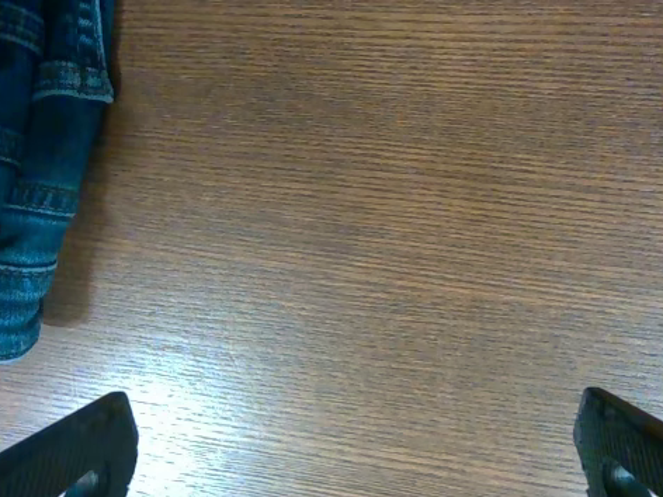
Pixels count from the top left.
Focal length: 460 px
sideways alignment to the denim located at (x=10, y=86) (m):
0.122 to the left
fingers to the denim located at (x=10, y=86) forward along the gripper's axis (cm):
9.8
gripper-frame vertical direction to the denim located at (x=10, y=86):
up
